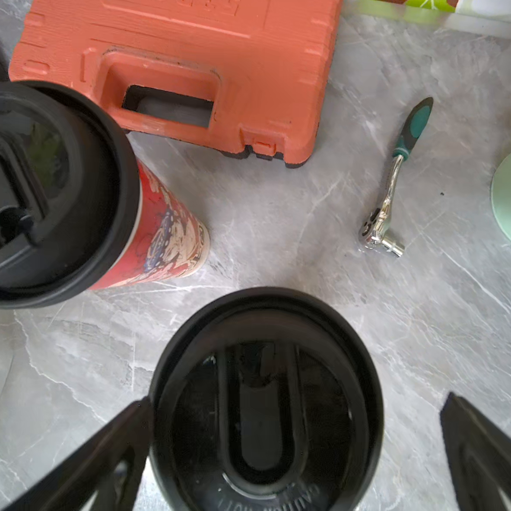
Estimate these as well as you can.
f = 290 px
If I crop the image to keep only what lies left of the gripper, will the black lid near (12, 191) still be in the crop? Yes.
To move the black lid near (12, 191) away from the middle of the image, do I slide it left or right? Left.
